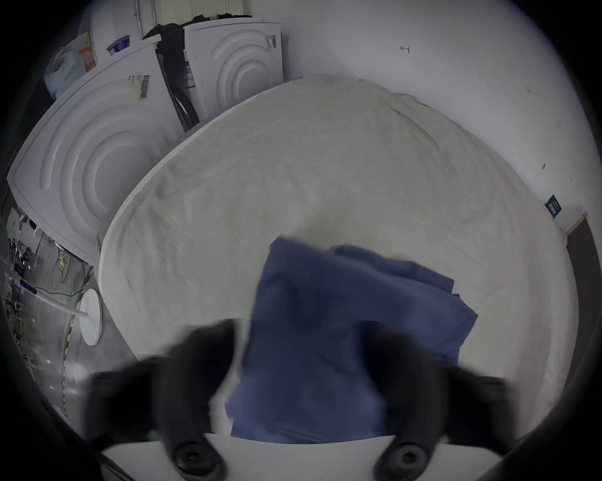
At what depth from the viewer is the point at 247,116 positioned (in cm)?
35.9

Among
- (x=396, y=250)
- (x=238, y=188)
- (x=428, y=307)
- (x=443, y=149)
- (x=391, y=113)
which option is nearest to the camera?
(x=428, y=307)

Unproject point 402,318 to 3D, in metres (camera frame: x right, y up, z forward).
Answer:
(0.104, -0.079, 0.154)

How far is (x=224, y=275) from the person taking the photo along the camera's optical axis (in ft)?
0.62

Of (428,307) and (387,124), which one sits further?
(387,124)

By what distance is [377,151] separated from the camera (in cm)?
28.6

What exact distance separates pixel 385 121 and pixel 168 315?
0.58m

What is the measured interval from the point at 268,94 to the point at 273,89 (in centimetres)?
6.5

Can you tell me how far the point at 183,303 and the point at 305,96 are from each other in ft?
1.93

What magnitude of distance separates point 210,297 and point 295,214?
0.14 meters

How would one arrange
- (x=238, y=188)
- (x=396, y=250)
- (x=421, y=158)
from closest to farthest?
(x=396, y=250) < (x=238, y=188) < (x=421, y=158)

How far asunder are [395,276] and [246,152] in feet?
0.99

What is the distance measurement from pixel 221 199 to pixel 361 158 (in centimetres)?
23.5

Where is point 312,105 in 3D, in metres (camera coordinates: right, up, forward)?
(0.031, 0.363, 0.384)

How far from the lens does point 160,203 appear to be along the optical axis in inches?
9.41

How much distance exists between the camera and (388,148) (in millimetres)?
293

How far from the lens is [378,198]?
0.23m

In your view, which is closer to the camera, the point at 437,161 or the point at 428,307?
the point at 428,307

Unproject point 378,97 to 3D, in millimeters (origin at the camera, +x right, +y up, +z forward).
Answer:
(279, 521, 466)

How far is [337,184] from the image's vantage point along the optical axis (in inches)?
9.63

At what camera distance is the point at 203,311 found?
168mm

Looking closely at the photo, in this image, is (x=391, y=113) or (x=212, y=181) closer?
(x=212, y=181)

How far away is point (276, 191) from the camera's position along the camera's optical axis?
0.786ft
